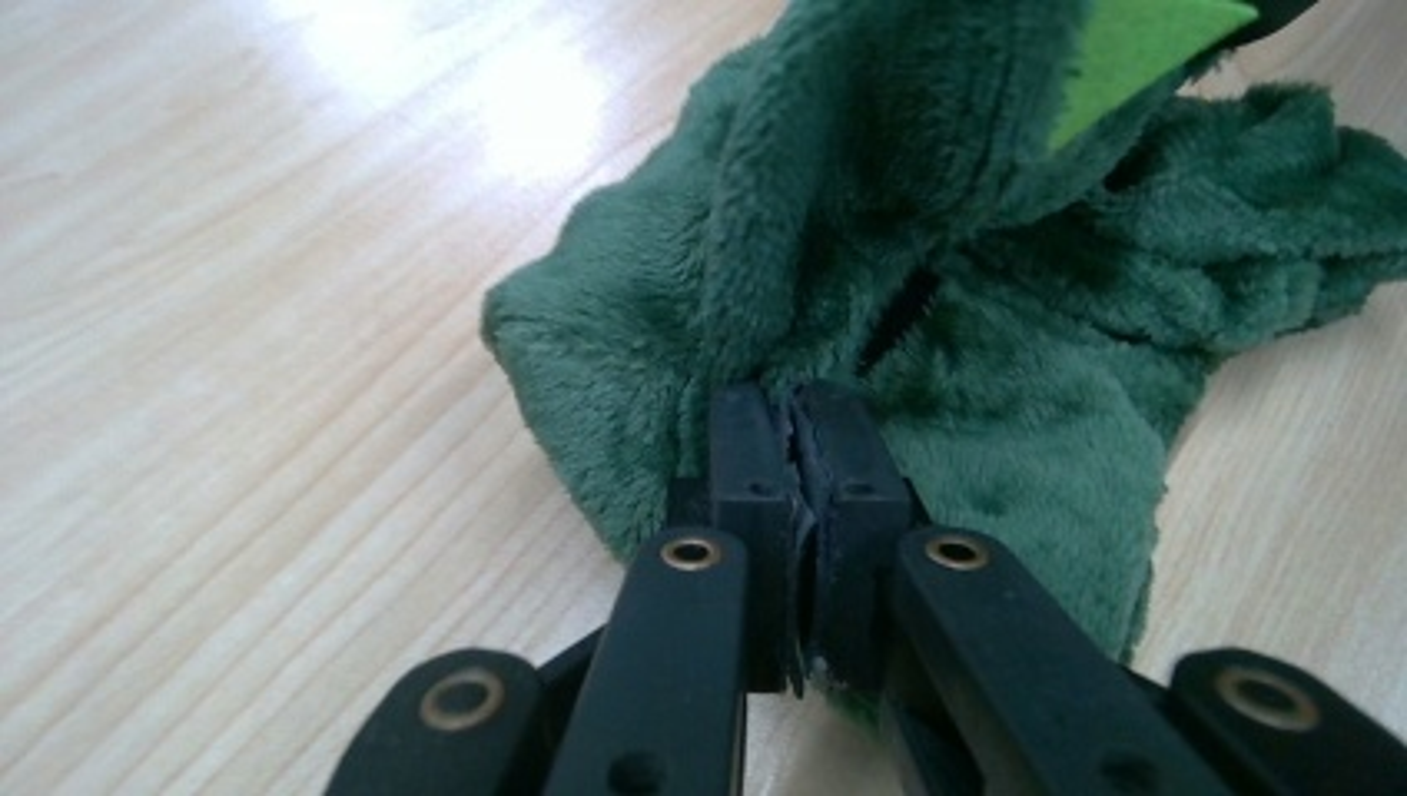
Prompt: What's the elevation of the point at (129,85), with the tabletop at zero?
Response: Roughly 0.0cm

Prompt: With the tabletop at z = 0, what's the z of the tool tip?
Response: Roughly 3.4cm

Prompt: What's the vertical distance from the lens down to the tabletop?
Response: Roughly 13.6cm

